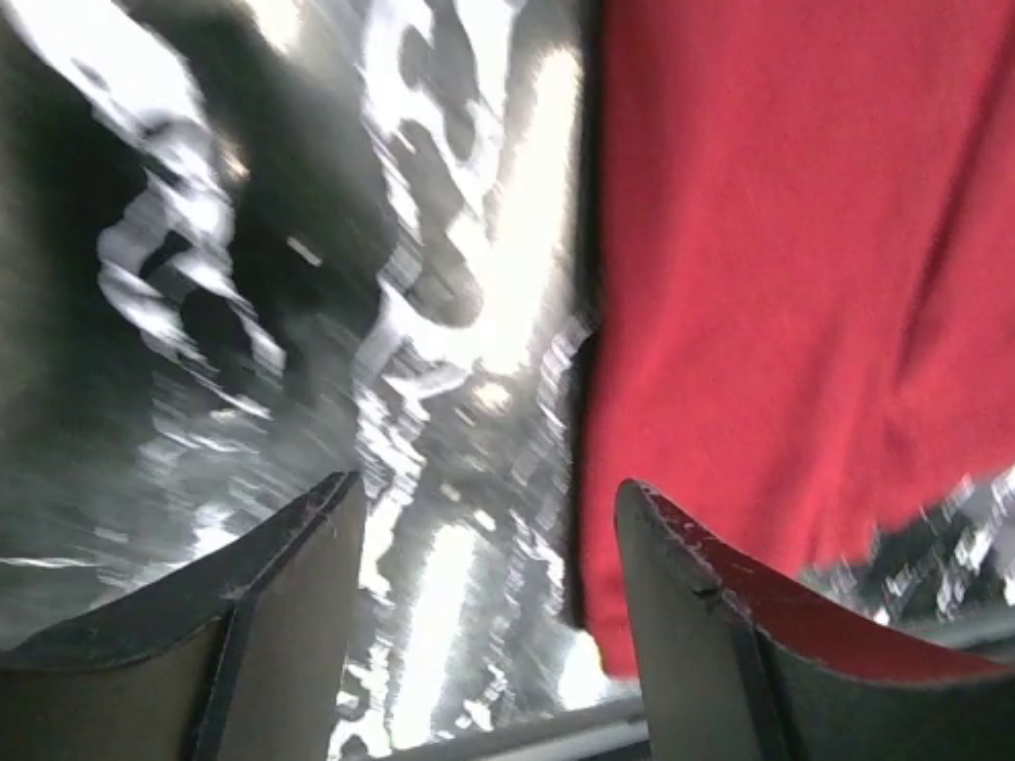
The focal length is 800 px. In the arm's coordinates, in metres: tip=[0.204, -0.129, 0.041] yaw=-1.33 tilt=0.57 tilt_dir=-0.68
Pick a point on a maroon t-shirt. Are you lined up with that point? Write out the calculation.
Maroon t-shirt: at (876, 161)
Going straight down, the gripper lands at: (422, 412)
Error right in the image ≈ 0.121 m
Error up in the image ≈ 0.043 m
Image right, in the arm's axes = (cos(yaw), sin(yaw)) = (cos(-1.33), sin(-1.33)) = (0.238, -0.971)
Image up, in the arm's axes = (-sin(yaw), cos(yaw)) = (0.971, 0.238)
Move = error right * image right + error up * image up = 0.121 * (0.238, -0.971) + 0.043 * (0.971, 0.238) = (0.071, -0.107) m
Goal = tip + move = (0.204, -0.129) + (0.071, -0.107) = (0.275, -0.236) m
Distance to move = sqrt(0.071^2 + (-0.107)^2) = 0.128 m
Lined up (within 0.02 m)? 0.128 >= 0.02, so no
